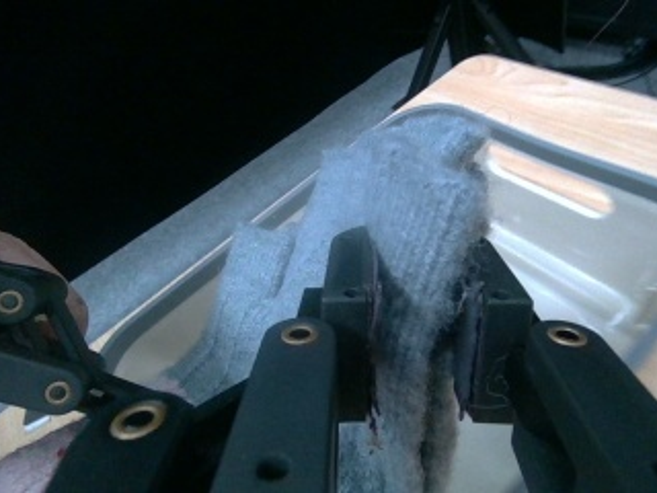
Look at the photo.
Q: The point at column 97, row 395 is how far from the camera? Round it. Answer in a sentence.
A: It's about 11 centimeters away.
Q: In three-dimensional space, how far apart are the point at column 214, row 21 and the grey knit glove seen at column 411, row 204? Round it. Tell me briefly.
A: approx 119 centimeters
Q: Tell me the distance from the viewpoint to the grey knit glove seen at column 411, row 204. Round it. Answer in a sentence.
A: It's about 9 centimeters away.
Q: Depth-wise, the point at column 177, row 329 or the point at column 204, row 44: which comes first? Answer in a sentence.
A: The point at column 177, row 329 is closest.
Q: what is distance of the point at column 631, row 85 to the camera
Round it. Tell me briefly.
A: Estimated at 121 centimeters.
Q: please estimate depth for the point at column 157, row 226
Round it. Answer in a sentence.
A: It's about 145 centimeters away.
